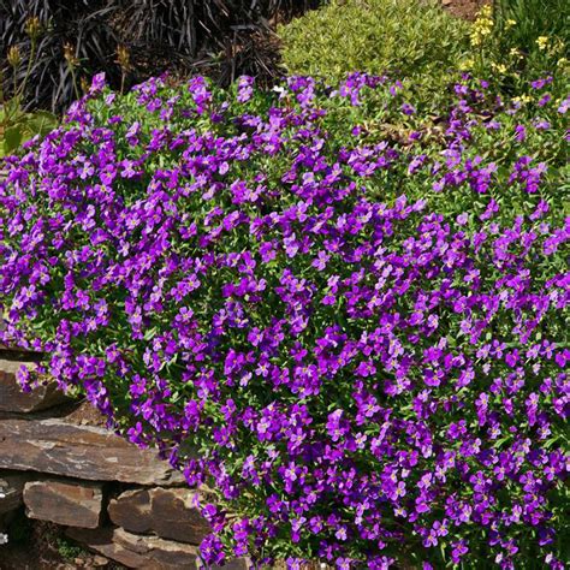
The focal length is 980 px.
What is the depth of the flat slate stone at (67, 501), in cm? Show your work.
Opposite edges: (22, 498), (101, 508)
True size ≈ 36.2 cm
Size in the image = √((101 - 22)² + (508 - 498)²) = 80 px
Distance = focal length · true size / size in the image = 980 · 36.2 / 80 = 443.4 cm
